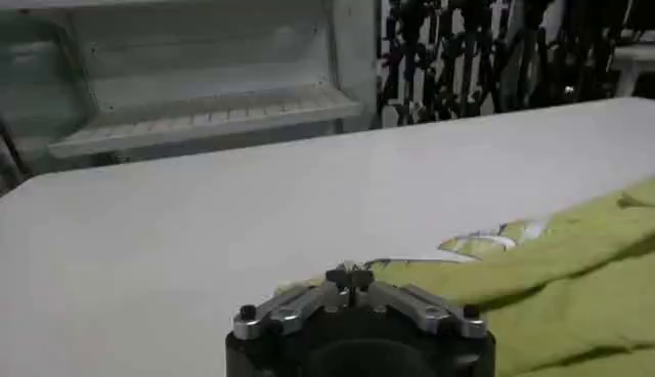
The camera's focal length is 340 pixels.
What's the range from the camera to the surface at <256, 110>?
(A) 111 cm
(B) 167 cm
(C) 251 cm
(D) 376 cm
(A) 111 cm

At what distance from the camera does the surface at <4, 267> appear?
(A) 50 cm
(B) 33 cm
(B) 33 cm

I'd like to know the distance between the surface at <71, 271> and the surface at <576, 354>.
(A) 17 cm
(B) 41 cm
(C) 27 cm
(B) 41 cm

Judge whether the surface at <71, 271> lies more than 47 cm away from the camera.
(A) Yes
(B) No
(B) No

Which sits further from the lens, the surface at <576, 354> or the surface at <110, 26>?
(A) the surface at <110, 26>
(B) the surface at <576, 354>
(A) the surface at <110, 26>

